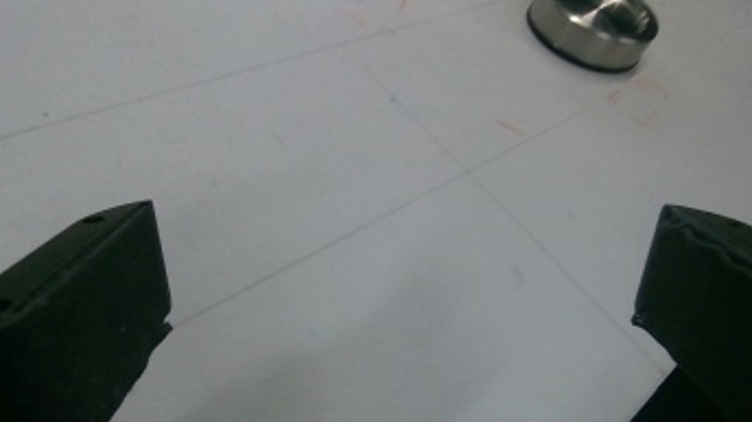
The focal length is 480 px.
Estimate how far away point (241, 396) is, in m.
0.134
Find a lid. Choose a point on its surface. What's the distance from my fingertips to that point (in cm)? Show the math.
Where the fingertips would meet: at (395, 242), depth ≈ 10.8 cm
Lid: at (593, 29), depth ≈ 25.5 cm
Forward = object depth − fingertip depth = 25.5 − 10.8 = 14.7 cm
Right of the fingertips ≈ 11.4 cm
Down from the fingertips ≈ -12.2 cm
Straight-line distance = √(forward² + right² + down²) = √(14.7² + 11.4² + (-12.2)²) = 22.2 cm
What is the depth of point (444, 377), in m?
0.151
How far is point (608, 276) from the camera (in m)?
0.189
